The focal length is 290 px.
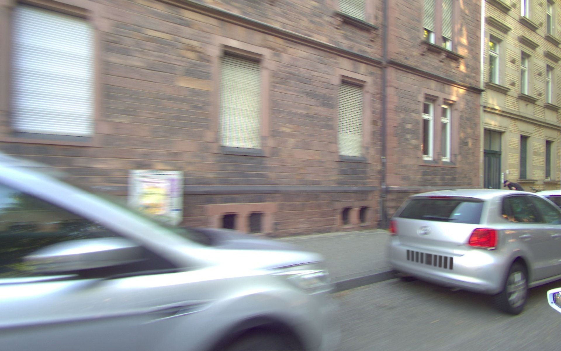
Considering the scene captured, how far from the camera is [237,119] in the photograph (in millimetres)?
6366

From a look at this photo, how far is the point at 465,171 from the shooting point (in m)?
10.4

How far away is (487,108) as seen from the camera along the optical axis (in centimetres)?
1141

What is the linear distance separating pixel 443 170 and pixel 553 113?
35.1 feet

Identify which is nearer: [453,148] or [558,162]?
[453,148]

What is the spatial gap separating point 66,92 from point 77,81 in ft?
0.82

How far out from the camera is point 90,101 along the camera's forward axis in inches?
190

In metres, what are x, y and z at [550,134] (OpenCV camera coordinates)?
(13.78, -2.16, 14.83)

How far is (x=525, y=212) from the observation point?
397cm

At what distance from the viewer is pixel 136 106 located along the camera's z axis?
5.17 metres

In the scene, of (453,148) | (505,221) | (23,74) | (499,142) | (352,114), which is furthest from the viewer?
(499,142)

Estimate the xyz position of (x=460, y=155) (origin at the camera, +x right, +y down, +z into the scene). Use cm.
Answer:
(635, -76, 1027)

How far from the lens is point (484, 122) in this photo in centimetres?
1139

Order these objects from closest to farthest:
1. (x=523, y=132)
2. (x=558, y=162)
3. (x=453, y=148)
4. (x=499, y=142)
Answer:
(x=453, y=148) → (x=499, y=142) → (x=523, y=132) → (x=558, y=162)

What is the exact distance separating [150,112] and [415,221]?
15.8 ft

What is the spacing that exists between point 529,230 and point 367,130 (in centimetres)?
487

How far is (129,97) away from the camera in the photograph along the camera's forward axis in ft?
16.8

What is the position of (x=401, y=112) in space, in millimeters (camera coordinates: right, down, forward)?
(3507, -1861, 8508)

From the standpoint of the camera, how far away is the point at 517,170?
1341cm

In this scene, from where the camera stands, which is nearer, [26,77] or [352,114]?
[26,77]

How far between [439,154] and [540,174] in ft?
29.4

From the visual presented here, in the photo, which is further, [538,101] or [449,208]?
[538,101]

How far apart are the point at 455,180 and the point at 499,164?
3734mm
